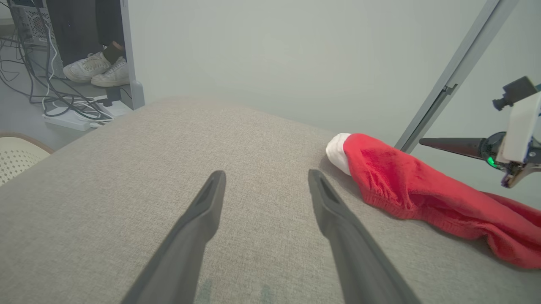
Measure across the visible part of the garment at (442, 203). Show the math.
Actual size ≈ 6.0 cm
Endpoints: (433, 225), (454, 179)
Size in the image = √((454 − 433)² + (225 − 179)²) = 51 px
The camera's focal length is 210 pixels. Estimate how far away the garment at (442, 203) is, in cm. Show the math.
Distance from the camera = focal length × actual size / size in the image = 210 × 6.0 / 51 = 24.7 cm
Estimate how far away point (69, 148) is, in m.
0.26
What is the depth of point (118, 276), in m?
0.15
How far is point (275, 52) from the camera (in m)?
0.61
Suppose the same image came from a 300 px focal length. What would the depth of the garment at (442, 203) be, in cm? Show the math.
Distance from the camera = focal length × actual size / size in the image = 300 × 6.0 / 51 = 35.3 cm
